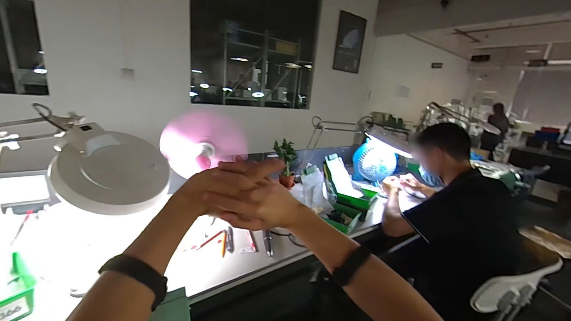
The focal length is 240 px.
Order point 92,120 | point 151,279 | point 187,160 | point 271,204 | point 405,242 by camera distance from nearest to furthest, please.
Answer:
point 151,279
point 271,204
point 187,160
point 405,242
point 92,120

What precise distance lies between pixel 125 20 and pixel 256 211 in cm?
234.4

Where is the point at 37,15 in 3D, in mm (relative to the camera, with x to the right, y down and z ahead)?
(-1780, -1040, 1738)

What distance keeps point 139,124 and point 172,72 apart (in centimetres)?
57.4

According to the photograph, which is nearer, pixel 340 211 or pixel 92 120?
pixel 340 211

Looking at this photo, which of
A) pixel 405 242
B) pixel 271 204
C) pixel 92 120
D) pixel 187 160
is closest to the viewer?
pixel 271 204

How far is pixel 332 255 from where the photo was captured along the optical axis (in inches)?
15.63

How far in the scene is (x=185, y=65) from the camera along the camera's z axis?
233.5 cm

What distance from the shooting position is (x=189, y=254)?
0.700 meters

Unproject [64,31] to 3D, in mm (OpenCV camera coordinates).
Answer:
(-1659, -972, 1816)

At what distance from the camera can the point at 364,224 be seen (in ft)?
3.324

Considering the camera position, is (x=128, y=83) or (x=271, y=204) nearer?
(x=271, y=204)

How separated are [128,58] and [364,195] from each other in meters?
2.184

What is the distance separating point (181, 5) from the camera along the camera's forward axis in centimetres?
212.5

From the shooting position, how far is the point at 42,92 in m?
1.839

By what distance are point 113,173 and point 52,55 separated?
6.639 ft

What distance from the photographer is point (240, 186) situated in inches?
14.84

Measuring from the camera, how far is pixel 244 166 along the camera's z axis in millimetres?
396

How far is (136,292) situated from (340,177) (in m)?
1.010

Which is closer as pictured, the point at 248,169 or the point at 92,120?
the point at 248,169

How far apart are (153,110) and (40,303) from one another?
2010 mm

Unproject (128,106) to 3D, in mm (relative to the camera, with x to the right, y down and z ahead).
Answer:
(-1381, -474, 2126)

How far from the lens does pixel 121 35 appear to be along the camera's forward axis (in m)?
1.968
